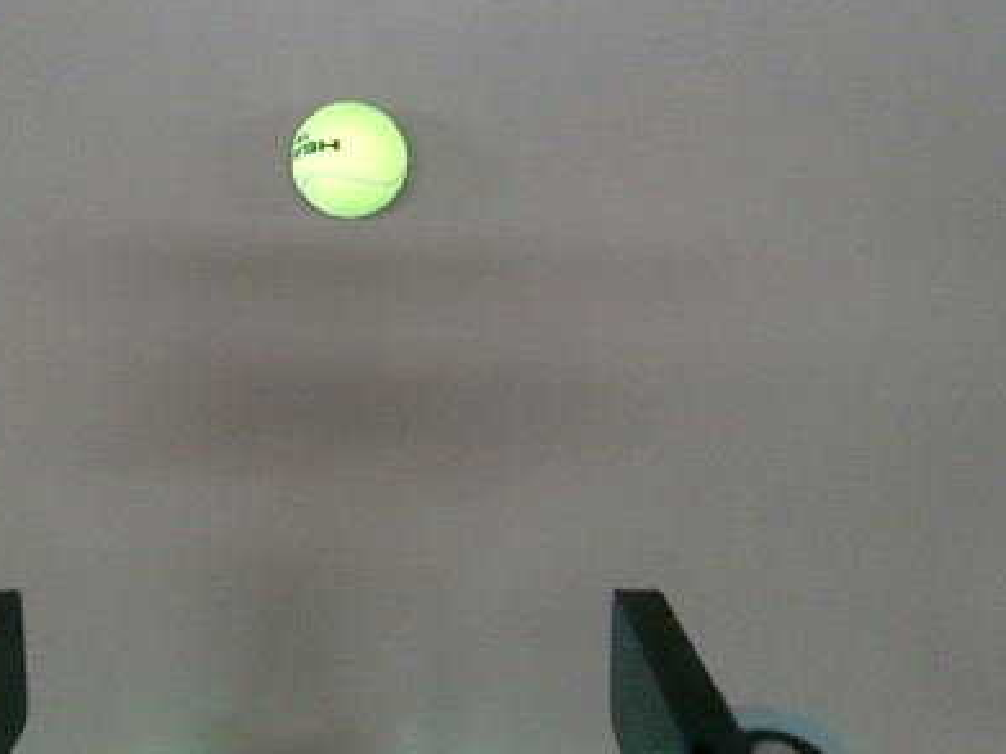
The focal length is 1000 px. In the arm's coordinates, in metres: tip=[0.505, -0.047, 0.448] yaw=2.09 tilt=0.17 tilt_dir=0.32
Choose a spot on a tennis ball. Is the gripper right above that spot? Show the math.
Tennis ball: at (351, 155)
Going straight down, the gripper lands at: (388, 162)
Error right in the image ~ -0.020 m
Error up in the image ~ 0.005 m
Image right, in the arm's axes = (cos(yaw), sin(yaw)) = (cos(2.09), sin(2.09)) = (-0.496, 0.868)
Image up, in the arm's axes = (-sin(yaw), cos(yaw)) = (-0.868, -0.496)
Move = error right * image right + error up * image up = -0.020 * (-0.496, 0.868) + 0.005 * (-0.868, -0.496) = (0.006, -0.020) m
Target = tip + move = (0.505, -0.047) + (0.006, -0.020) = (0.511, -0.067) m
Distance to move = sqrt(0.006**2 + (-0.020)**2) = 0.021 m
Lined up (within 0.02 m)? 0.021 >= 0.02, so no
